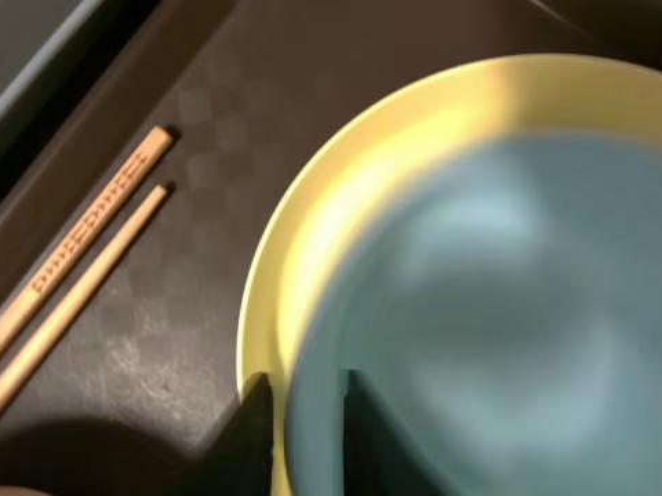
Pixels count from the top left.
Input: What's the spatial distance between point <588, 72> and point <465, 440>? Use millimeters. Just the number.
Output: 119
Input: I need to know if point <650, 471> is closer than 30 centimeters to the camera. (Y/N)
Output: Y.
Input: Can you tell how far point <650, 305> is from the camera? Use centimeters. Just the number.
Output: 14
